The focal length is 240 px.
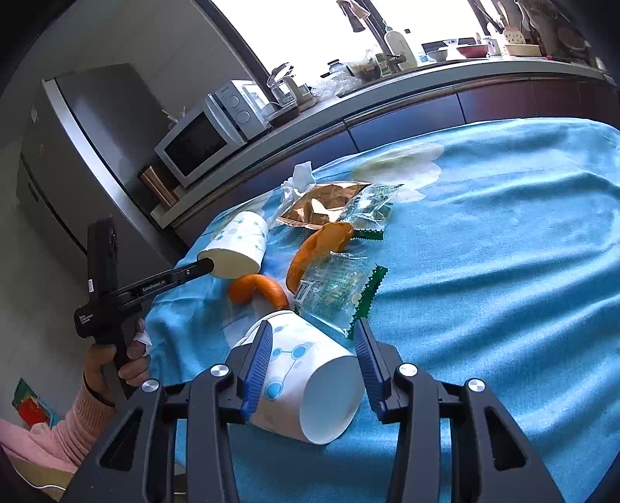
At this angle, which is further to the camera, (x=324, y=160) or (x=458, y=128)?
(x=324, y=160)

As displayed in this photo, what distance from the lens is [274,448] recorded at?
0.120 meters

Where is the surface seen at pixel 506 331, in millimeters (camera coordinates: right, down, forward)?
(112, 37, 98)

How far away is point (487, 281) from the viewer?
12.5 cm

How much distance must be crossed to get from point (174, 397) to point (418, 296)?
0.151 metres

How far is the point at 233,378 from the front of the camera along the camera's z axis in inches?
3.03

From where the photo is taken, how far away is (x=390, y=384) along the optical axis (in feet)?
0.238

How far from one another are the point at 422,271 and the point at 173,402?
6.66 inches

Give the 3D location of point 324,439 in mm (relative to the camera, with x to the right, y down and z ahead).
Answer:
(7, 92, 103)

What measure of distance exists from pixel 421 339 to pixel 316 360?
0.069 metres

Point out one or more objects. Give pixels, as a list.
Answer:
- grey fridge (78, 136)
- pink sleeve (90, 414)

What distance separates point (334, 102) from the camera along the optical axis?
0.541 m

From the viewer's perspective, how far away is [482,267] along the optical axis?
133 millimetres

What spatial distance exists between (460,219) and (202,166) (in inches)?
36.25

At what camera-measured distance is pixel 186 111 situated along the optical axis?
2.782ft

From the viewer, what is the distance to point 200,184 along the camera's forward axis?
2.237 feet

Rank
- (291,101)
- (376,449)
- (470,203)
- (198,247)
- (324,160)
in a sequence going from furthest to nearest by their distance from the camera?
(291,101), (324,160), (198,247), (470,203), (376,449)

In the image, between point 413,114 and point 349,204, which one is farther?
point 413,114
